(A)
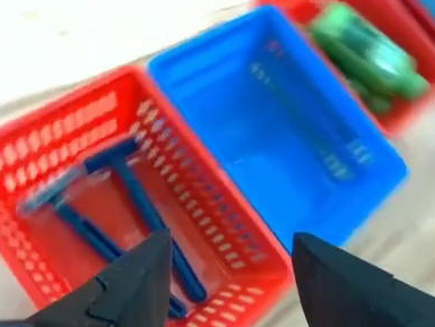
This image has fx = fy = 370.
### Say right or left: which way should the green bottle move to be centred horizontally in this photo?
Left.

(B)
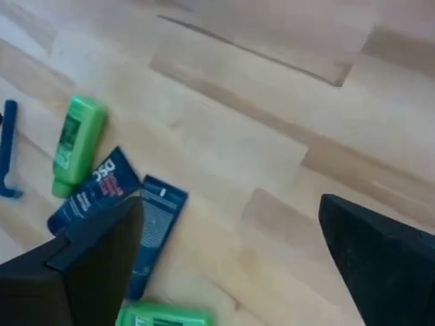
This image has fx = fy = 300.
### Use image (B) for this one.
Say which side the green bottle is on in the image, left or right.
Left.

